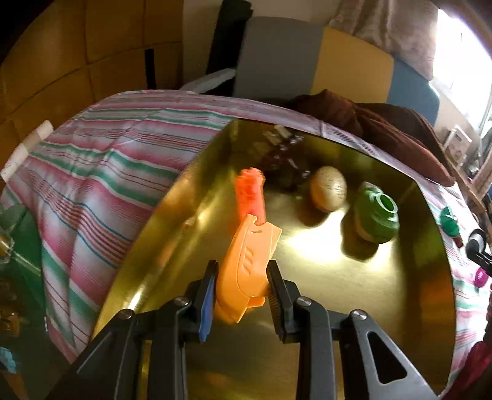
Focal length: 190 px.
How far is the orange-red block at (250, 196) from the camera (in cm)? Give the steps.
Physical span: about 2.2 cm
Edge pixels: (235, 197), (263, 196)
Apparent span = sqrt((263 - 235)^2 + (197 - 196)^2) = 28 px
Depth = focal length * physical span / apparent span = 190 * 2.2 / 28 = 14.9 cm
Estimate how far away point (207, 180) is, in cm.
18.6
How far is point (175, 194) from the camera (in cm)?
13.6
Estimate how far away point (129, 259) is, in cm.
9.7
